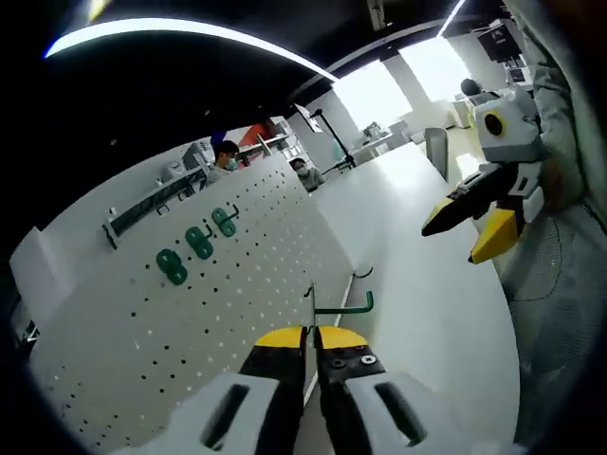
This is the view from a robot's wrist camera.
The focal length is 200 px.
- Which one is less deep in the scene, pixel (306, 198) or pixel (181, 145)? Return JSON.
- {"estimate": "pixel (306, 198)"}
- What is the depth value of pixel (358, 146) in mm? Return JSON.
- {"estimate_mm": 3690}
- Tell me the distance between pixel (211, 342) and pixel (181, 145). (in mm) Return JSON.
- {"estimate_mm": 3574}
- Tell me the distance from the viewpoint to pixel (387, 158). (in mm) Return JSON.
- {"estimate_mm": 1501}
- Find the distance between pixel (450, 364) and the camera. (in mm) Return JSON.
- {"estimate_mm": 188}
